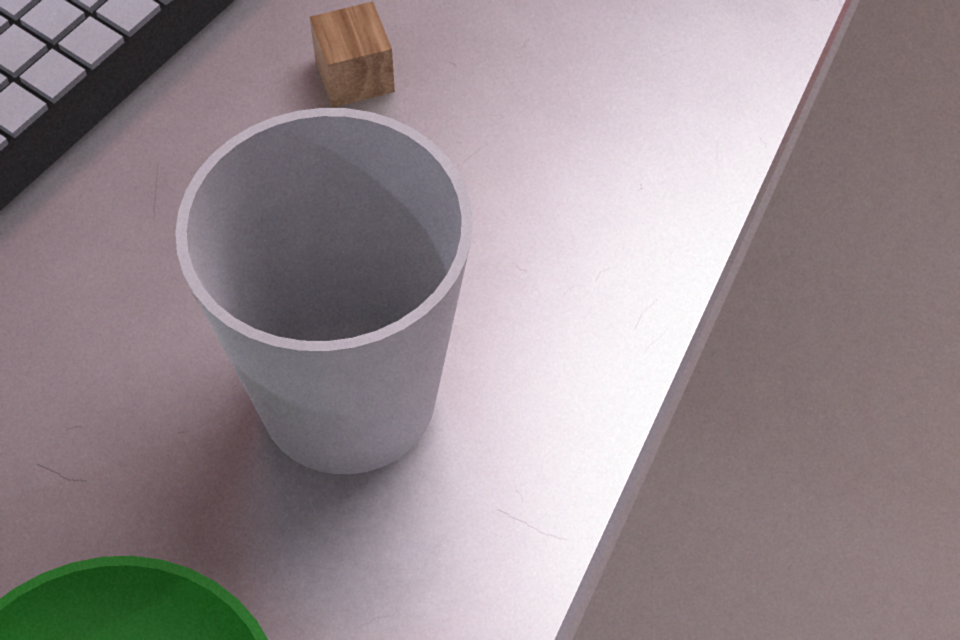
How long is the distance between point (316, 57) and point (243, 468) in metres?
0.163

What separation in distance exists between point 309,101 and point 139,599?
0.199 meters

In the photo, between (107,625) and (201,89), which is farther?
(201,89)

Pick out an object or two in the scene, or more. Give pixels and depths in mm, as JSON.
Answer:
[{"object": "cup", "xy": [329, 270], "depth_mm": 515}]

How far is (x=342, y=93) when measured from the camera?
1.912 ft

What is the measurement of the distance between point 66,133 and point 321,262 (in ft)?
0.392

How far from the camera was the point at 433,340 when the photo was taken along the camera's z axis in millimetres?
453

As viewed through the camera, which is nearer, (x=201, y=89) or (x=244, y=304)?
(x=244, y=304)

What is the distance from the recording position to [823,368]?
1.612 m

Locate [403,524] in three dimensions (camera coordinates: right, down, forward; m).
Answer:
(-0.023, 0.062, 0.502)

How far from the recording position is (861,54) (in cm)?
182.4

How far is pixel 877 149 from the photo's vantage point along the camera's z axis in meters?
1.754

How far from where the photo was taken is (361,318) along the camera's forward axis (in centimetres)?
53.4

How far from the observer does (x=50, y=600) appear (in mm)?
470

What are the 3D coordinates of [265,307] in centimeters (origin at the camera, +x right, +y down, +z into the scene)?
(-6.6, -0.4, 50.8)

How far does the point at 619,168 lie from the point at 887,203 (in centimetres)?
120.6

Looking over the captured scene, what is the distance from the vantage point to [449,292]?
436 millimetres

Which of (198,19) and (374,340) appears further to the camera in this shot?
(198,19)
